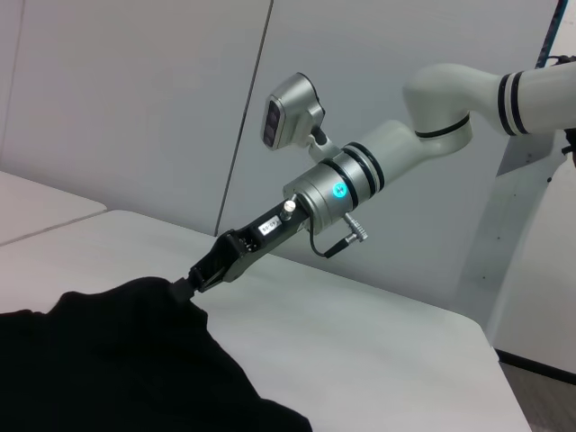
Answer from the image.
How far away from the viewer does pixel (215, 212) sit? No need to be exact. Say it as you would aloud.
thirty-four inches
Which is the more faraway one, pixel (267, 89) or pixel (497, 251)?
pixel (497, 251)
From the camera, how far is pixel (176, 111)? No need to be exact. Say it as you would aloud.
thirty-three inches
